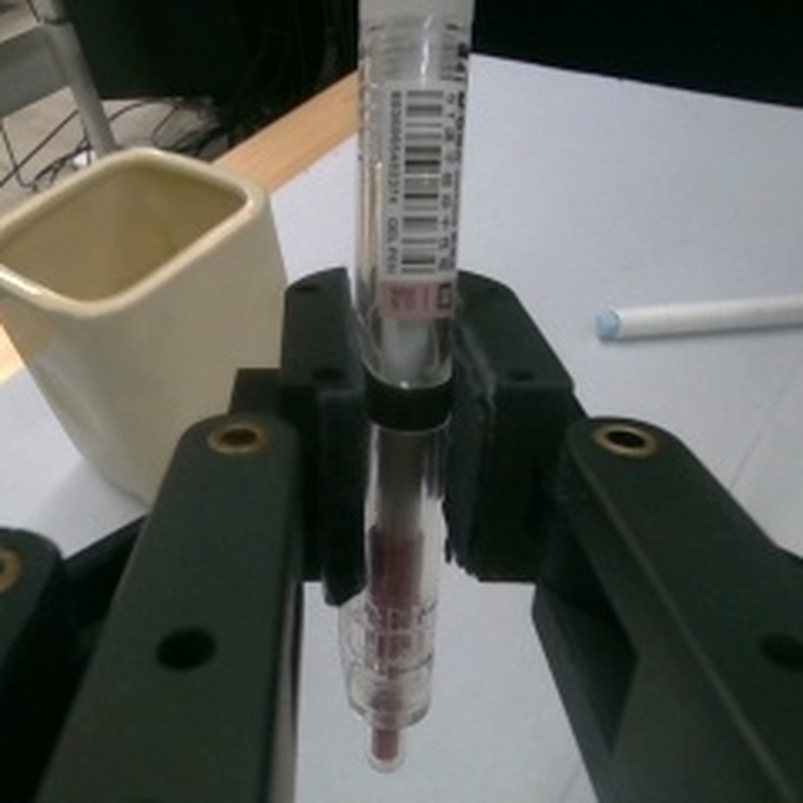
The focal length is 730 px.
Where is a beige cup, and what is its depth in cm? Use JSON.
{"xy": [98, 316], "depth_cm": 20.2}
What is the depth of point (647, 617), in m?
0.061
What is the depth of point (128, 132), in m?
2.122
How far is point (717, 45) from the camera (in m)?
0.917
